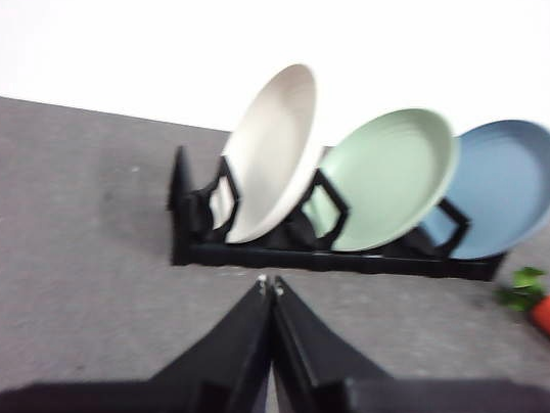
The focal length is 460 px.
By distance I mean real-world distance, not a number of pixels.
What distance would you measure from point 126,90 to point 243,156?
0.324 m

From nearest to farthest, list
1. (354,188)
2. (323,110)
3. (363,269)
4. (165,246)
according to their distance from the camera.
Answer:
(323,110) < (165,246) < (363,269) < (354,188)

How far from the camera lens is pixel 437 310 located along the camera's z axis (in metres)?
0.506

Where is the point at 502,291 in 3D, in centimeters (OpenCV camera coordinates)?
(27.3, 10.3, 56.6)

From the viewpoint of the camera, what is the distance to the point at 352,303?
48.0 centimetres

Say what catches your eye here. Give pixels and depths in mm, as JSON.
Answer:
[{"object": "cream-white plate", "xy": [274, 152], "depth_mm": 503}, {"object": "green plate", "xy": [386, 176], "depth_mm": 563}, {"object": "blue plate", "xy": [504, 187], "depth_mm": 582}]

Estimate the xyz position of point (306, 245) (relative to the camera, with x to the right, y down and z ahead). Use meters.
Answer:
(0.035, 0.044, 0.523)

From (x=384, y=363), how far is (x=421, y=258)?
7.14 inches

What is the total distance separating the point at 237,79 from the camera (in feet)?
2.599

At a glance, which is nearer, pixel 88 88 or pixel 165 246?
pixel 165 246

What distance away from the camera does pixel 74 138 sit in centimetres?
65.0

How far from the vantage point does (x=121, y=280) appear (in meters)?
0.422

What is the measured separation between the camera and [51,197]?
51.2 centimetres

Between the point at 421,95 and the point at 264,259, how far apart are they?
567 millimetres

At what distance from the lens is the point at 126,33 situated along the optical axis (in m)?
0.711

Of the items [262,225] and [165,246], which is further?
[165,246]

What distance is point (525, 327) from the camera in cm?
51.8

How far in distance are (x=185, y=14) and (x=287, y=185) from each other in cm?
43.8
